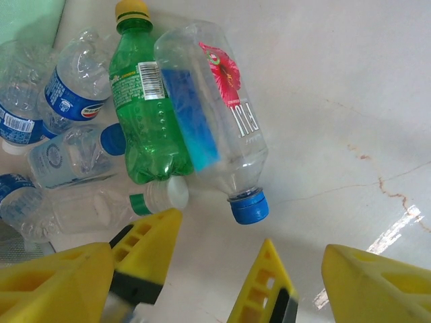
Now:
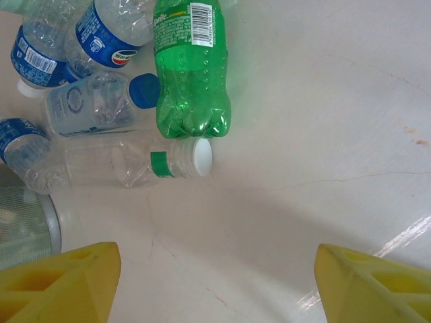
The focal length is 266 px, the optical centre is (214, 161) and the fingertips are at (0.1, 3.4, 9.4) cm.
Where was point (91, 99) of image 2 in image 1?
[68, 154]
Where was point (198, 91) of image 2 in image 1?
[158, 140]
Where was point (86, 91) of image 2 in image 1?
[63, 147]
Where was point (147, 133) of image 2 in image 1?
[125, 177]
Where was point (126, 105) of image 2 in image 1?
[102, 155]
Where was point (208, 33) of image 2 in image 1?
[158, 86]
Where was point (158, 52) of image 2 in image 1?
[118, 109]
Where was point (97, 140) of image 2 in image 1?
[80, 190]
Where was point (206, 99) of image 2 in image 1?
[166, 145]
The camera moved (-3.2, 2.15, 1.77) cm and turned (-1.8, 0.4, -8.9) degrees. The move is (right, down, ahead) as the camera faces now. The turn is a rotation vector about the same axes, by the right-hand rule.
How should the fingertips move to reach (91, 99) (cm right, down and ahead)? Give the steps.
Match in image 1: (68, 154)
Lens distortion: small
Without the rotation = (68, 154) rotated by (1.8, -0.4, 8.9) degrees = (69, 123)
Disparity in y = 123 - 99 = 24 px
Pixels from centre = 123 - 161 = -38 px
Depth = (focal length · move down - pixels from centre · move ahead) / disparity = (266 · 2.15 - (-38) · 1.77) / 24 = (571.9 - (-67.26)) / 24 = 639.16 / 24 = 26.6 cm
Right of the camera = (x - centre x) · depth / focal length = (91 - 214) · 26.6 / 266 = -12.3 cm
Down from the camera = (y - centre y) · depth / focal length = (99 - 161) · 26.6 / 266 = -6.2 cm
From the fingertips = (right, down, depth) - fingertips = (-12.3, -6.2, 26.6) - (0.1, 3.4, 9.4) = (-12.4, -9.6, 17.2) cm
Is that point where the fingertips would close? no
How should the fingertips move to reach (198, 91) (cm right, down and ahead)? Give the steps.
Match in image 1: (158, 140)
Lens distortion: small
Without the rotation = (158, 140) rotated by (1.8, -0.4, 8.9) degrees = (160, 123)
Disparity in x = 160 - 198 = -38 px
Pixels from centre = 160 - 214 = -54 px
Depth = (focal length · move right - pixels from centre · move ahead) / disparity = (266 · (-3.2) - (-54) · 1.77) / (-38) = (-851.2 - (-95.58)) / (-38) = -755.62 / (-38) = 19.9 cm
Right of the camera = (x - centre x) · depth / focal length = (198 - 214) · 19.9 / 266 = -1.2 cm
Down from the camera = (y - centre y) · depth / focal length = (91 - 161) · 19.9 / 266 = -5.2 cm
From the fingertips = (right, down, depth) - fingertips = (-1.2, -5.2, 19.9) - (0.1, 3.4, 9.4) = (-1.3, -8.6, 10.5) cm
Is that point where the fingertips would close? no
